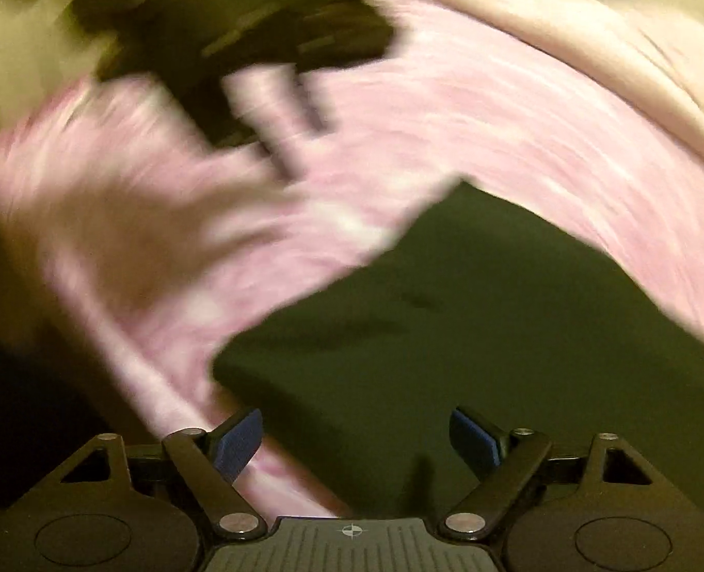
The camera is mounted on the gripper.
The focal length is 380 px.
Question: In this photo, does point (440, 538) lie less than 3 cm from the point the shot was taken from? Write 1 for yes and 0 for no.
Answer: 0

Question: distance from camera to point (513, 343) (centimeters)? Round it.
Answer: 27

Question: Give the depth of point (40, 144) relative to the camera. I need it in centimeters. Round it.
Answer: 37

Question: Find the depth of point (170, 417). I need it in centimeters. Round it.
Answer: 20

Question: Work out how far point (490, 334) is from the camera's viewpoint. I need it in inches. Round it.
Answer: 11

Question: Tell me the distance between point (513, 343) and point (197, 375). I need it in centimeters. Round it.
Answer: 22

